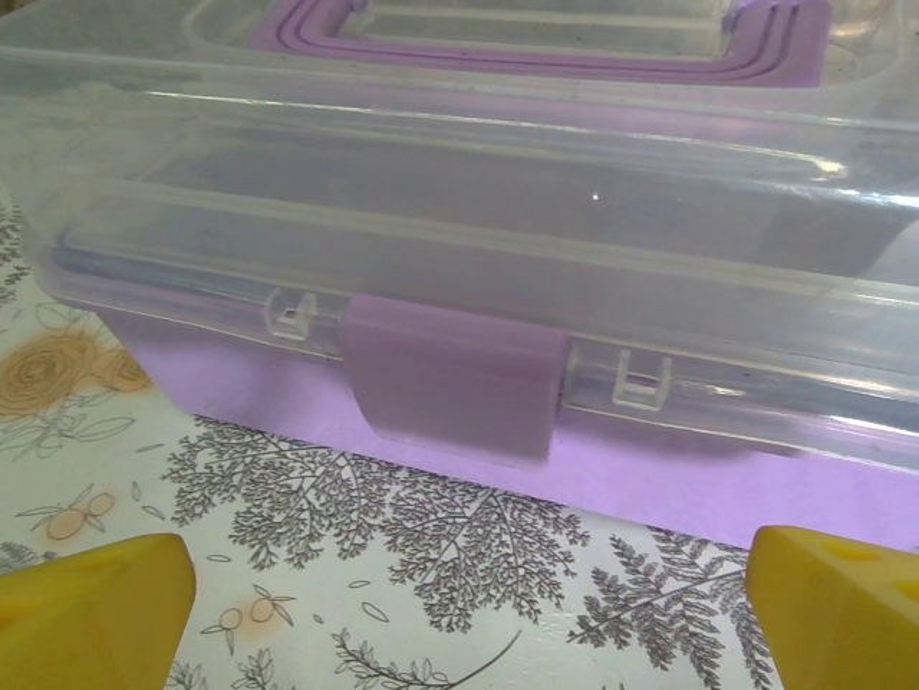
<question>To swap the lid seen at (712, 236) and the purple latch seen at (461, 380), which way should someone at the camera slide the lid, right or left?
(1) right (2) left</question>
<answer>2</answer>
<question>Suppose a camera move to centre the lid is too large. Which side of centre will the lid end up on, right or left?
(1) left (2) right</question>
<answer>1</answer>
